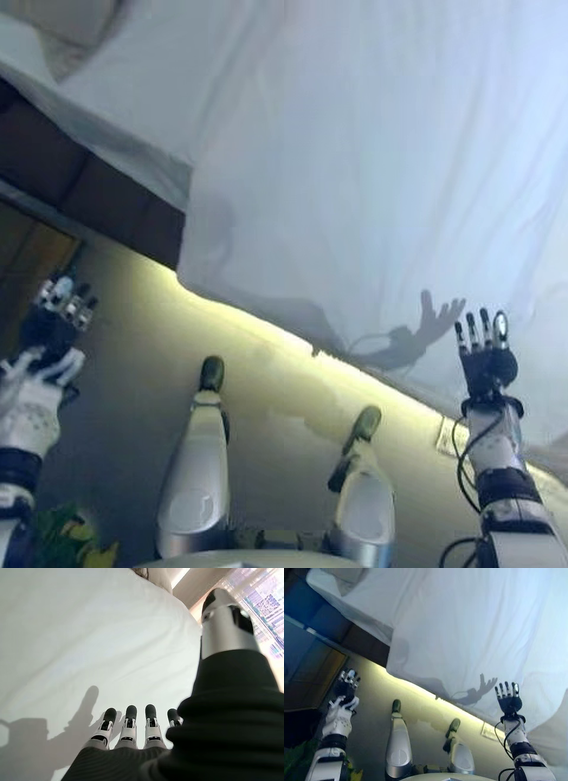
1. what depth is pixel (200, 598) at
2.62m
